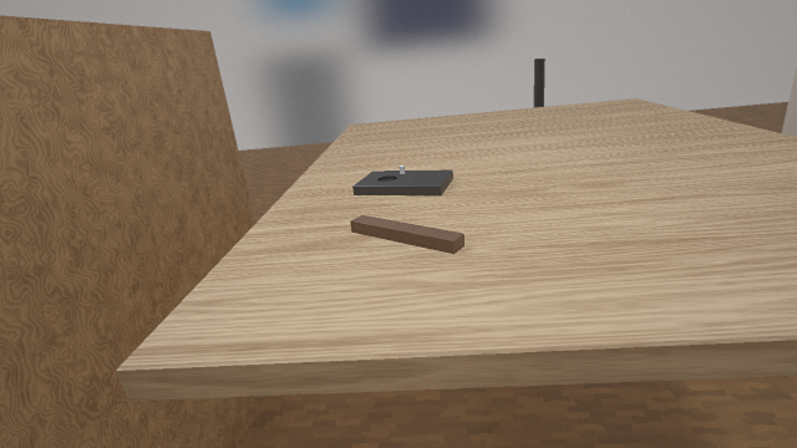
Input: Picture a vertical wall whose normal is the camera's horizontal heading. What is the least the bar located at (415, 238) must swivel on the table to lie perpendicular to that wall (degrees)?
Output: approx. 51°
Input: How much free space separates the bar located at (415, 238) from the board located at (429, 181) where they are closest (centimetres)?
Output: approx. 10.4 cm
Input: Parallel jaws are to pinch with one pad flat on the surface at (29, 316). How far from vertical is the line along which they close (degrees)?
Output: approx. 90°
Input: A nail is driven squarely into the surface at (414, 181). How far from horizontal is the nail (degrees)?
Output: approx. 89°
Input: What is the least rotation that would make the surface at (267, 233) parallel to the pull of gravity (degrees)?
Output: approx. 90°
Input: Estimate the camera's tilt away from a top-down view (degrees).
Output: approx. 68°
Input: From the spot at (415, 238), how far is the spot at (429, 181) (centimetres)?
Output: approx. 17.4 cm
